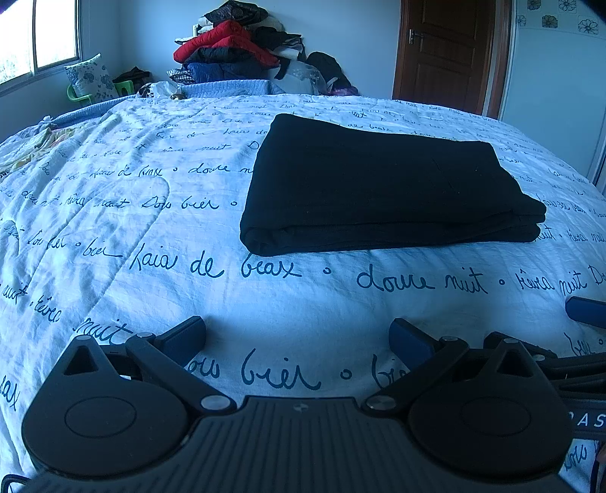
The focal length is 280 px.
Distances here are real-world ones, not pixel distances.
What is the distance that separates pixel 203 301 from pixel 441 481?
0.485 ft

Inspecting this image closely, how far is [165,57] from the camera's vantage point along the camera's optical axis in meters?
1.958

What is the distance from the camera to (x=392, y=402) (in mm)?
60

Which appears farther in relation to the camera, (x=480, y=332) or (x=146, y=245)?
(x=146, y=245)

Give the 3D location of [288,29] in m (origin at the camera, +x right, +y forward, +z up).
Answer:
(-0.100, 1.810, 1.905)

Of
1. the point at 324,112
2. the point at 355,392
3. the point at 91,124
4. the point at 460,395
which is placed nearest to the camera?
the point at 460,395

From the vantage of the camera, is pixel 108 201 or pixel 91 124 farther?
pixel 91 124

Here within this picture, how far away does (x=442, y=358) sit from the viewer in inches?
2.98

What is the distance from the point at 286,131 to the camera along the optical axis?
0.944 ft

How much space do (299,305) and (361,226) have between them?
0.212 ft

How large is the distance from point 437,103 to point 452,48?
0.574 metres

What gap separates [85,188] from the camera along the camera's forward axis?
26.5 centimetres

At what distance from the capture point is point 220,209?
22.4cm

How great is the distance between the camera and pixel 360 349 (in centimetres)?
13.6

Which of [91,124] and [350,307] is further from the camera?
[91,124]

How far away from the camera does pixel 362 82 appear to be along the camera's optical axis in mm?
2080

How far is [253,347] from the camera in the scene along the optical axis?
13.6cm

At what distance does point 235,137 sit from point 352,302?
305 mm

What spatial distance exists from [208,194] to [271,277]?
0.120 meters

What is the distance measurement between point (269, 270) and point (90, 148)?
461 millimetres

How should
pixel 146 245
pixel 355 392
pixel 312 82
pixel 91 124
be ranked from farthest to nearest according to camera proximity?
pixel 312 82, pixel 91 124, pixel 146 245, pixel 355 392

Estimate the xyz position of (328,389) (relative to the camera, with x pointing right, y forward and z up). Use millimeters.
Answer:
(13, 120, -61)

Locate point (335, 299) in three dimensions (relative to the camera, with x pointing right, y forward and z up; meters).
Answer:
(0.020, 0.159, -0.024)
